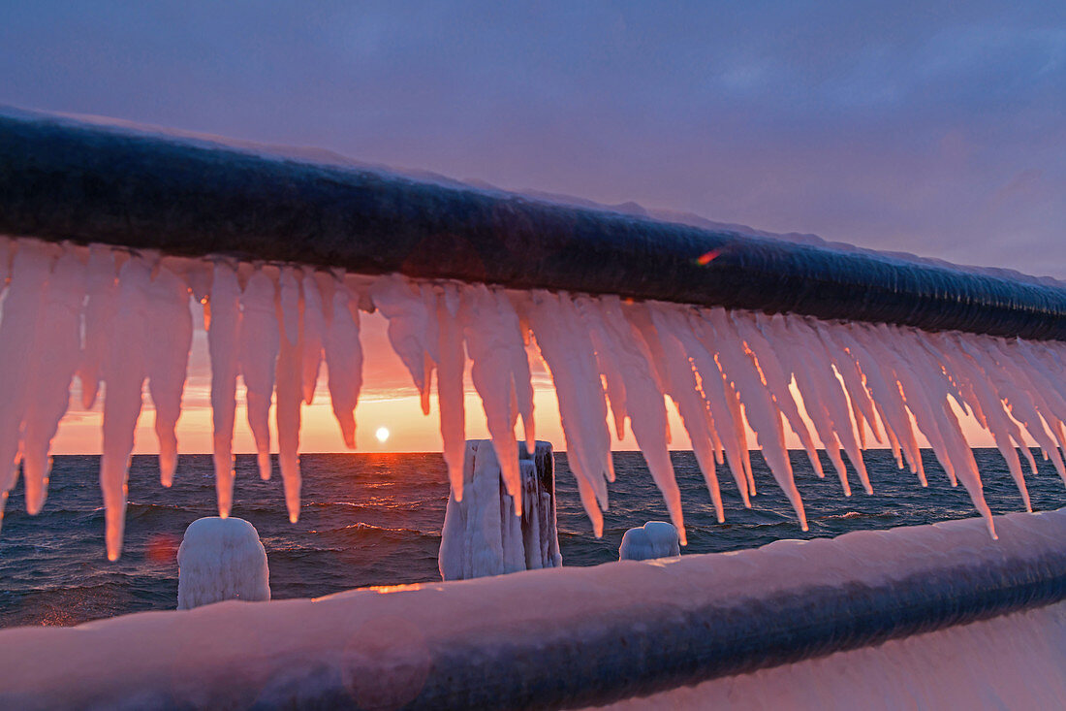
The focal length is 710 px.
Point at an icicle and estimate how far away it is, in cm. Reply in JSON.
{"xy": [124, 396], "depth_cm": 47.0}
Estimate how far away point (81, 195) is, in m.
0.45
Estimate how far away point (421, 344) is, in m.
0.52
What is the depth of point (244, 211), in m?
0.47
